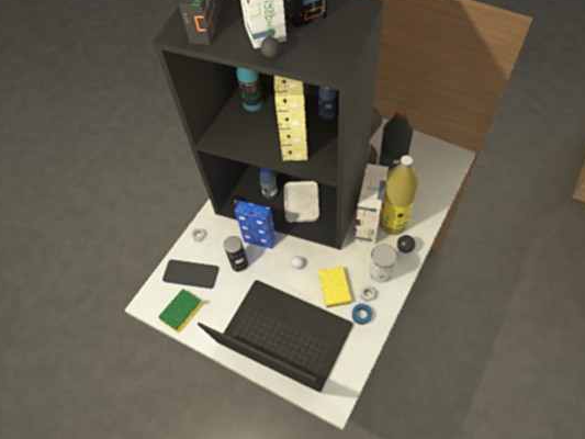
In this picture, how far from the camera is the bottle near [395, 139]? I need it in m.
about 1.5 metres
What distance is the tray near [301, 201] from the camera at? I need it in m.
about 1.6 metres
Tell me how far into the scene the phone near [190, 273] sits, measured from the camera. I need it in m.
about 1.5 metres
